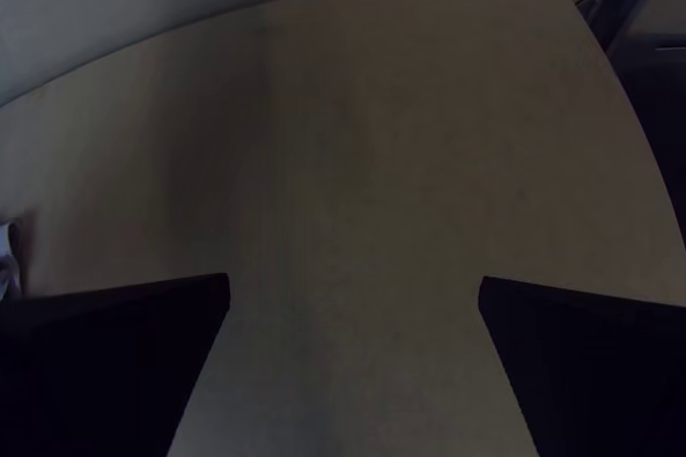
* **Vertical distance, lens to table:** 272 mm
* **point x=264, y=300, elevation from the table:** 0 mm
